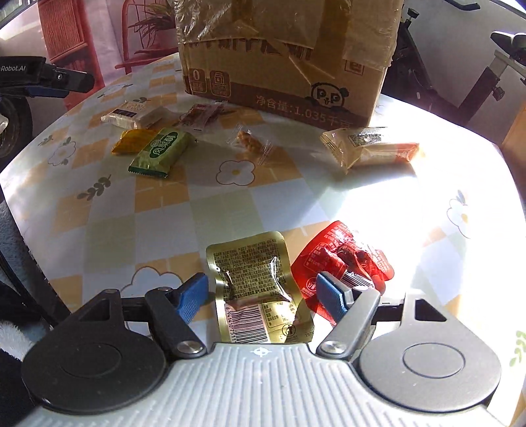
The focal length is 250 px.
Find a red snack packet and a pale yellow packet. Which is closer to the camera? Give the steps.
Red snack packet: pixel (335, 251), depth: about 16.9 cm
Pale yellow packet: pixel (260, 304), depth: about 13.6 cm
Compare the depths: 13.6 < 16.9
Answer: pale yellow packet
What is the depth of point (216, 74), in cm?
29.9
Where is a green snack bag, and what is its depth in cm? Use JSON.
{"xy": [156, 159], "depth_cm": 23.1}
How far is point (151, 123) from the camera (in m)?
0.29
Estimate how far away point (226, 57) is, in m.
0.27
